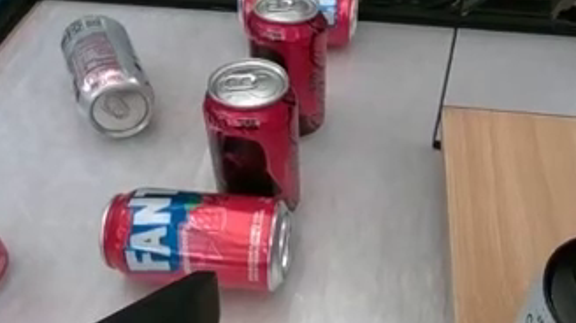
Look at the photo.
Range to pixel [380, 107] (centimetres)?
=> Roughly 56.4 centimetres.
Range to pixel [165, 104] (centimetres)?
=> Roughly 57.5 centimetres.
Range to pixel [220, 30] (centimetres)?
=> Roughly 66.8 centimetres.
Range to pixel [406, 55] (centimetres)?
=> Roughly 62.9 centimetres.
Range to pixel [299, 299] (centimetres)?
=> Roughly 40.9 centimetres.
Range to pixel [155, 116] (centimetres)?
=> Roughly 56.2 centimetres.
